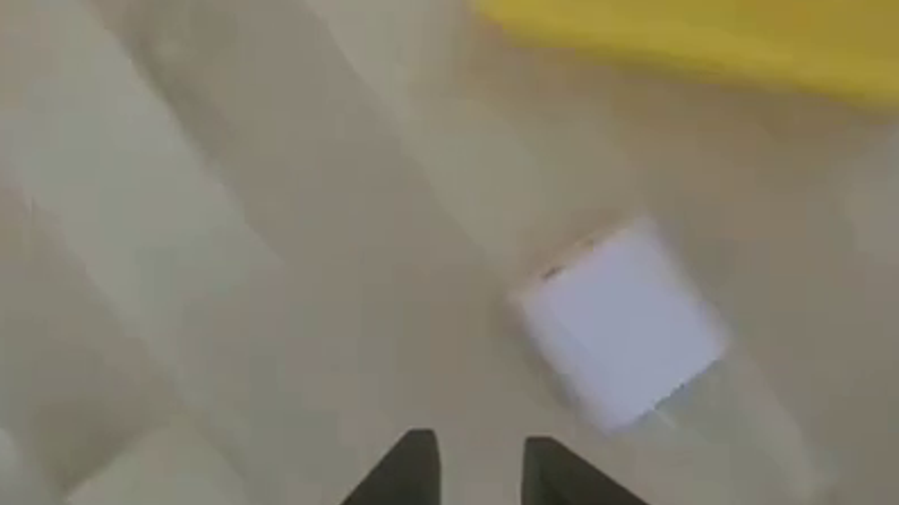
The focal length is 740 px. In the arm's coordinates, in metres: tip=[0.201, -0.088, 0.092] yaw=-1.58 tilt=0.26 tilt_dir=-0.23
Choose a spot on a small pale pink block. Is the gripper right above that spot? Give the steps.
Small pale pink block: at (626, 347)
Going straight down, the gripper lands at: (444, 369)
Gap right in the picture ≈ 0.046 m
Gap up in the picture ≈ 0.008 m
Picture right, in the arm's axes = (cos(yaw), sin(yaw)) = (cos(-1.58), sin(-1.58)) = (-0.009, -1.000)
Picture up, in the arm's axes = (-sin(yaw), cos(yaw)) = (1.000, -0.009)
Move = gap right × picture right + gap up × picture up = 0.046 × (-0.009, -1.000) + 0.008 × (1.000, -0.009) = (0.008, -0.046) m
New position = tip + move = (0.201, -0.088) + (0.008, -0.046) = (0.209, -0.134) m
Distance to move = √(0.008² + (-0.046)²) = 0.047 m
Lined up (within 0.02 m)? 0.047 ≥ 0.02, so no
